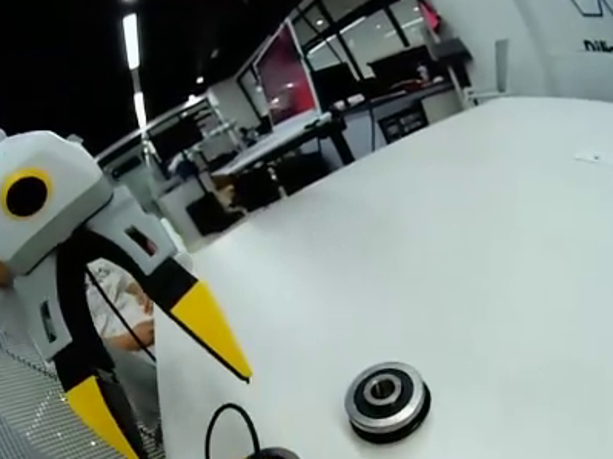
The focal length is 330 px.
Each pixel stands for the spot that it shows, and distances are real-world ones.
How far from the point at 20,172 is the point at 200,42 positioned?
4288 millimetres

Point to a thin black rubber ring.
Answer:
[211,439]

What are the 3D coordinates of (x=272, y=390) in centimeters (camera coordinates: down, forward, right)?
(10.8, 19.8, -2.1)

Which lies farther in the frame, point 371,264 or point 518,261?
point 371,264

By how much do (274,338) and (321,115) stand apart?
528 millimetres

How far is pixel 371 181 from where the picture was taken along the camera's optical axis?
527 mm

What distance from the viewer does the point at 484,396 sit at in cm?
13.5

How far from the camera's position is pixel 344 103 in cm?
240.6

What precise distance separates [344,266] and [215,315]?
19.1 centimetres

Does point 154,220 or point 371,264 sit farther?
point 371,264

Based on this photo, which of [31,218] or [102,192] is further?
[102,192]

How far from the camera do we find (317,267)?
0.333 meters

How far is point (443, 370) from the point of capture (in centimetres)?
16.3

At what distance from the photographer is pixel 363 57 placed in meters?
3.492

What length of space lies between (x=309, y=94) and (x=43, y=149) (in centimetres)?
61.6

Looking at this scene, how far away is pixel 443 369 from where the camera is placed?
0.536 ft

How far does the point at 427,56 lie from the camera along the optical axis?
225.8 centimetres

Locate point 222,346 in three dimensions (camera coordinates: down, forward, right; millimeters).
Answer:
(51, 133, -37)
